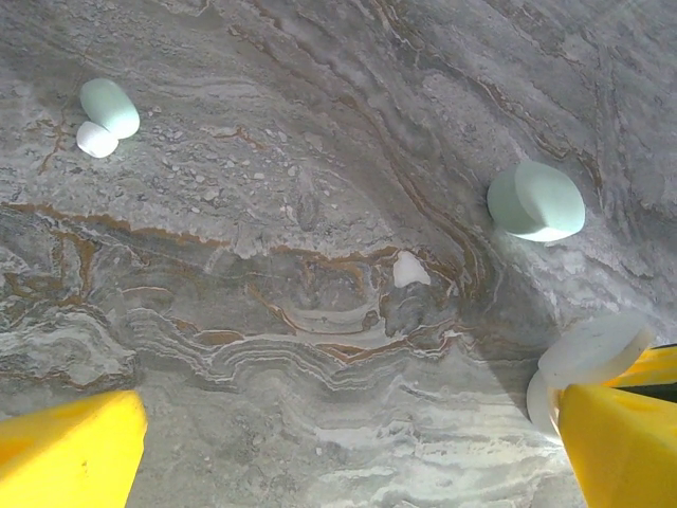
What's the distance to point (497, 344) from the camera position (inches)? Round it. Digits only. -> 8
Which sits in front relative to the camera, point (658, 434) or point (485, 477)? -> point (658, 434)
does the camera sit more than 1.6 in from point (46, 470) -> yes
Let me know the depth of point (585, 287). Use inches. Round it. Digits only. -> 10
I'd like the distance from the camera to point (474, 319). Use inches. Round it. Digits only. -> 8
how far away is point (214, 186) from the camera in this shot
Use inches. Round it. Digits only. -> 7
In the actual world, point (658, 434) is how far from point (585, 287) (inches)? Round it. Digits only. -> 9
